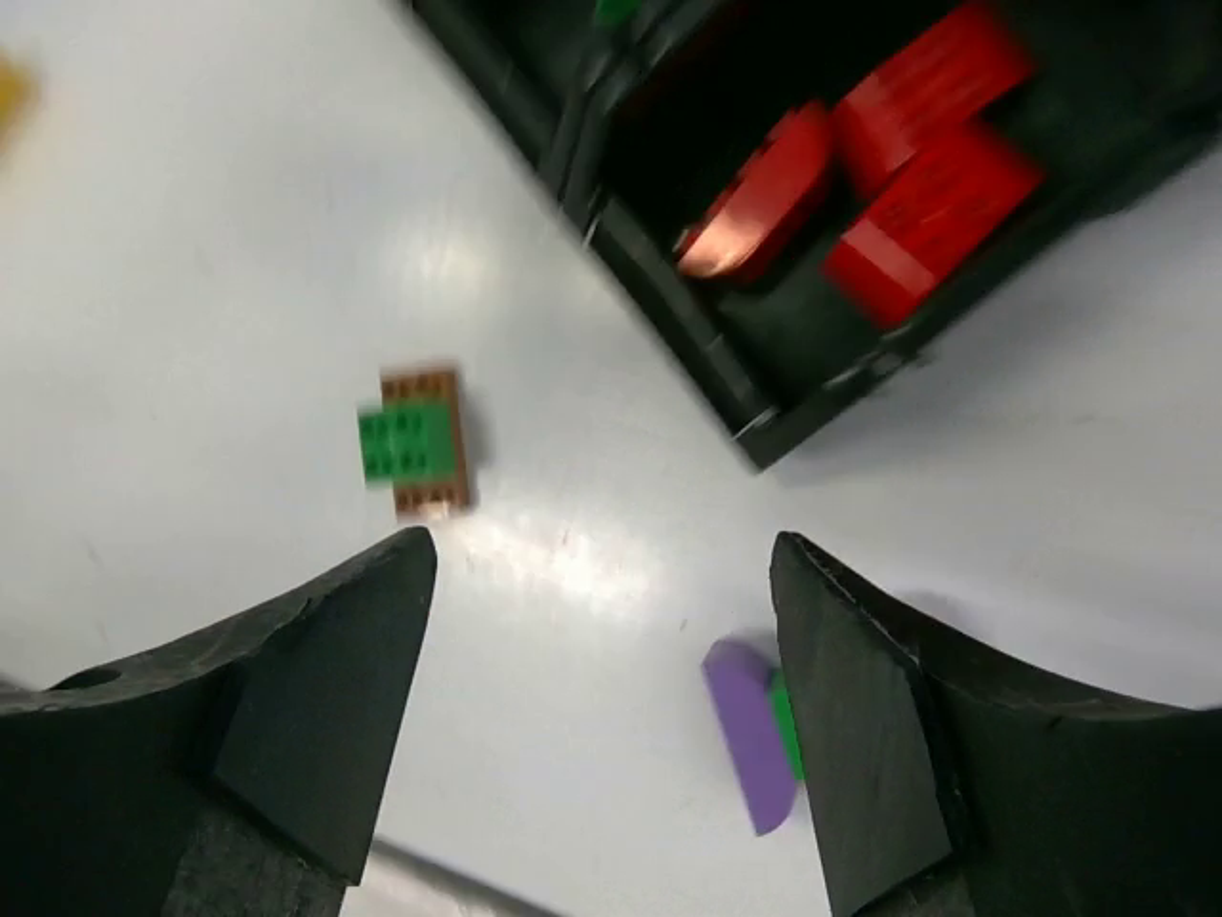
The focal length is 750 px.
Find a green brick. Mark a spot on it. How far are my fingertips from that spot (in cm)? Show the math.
Where the fingertips would meet: at (599, 548), depth ≈ 14.9 cm
Green brick: at (405, 438), depth ≈ 30.7 cm
Forward = object depth - fingertip depth = 30.7 - 14.9 = 15.8 cm
Right of the fingertips ≈ -8.5 cm
Down from the fingertips ≈ -2.5 cm
Straight-line distance = √(forward² + right² + down²) = √(15.8² + (-8.5)² + (-2.5)²) = 18.1 cm
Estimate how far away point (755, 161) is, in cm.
25.3
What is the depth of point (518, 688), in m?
0.320
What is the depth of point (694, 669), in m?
0.299
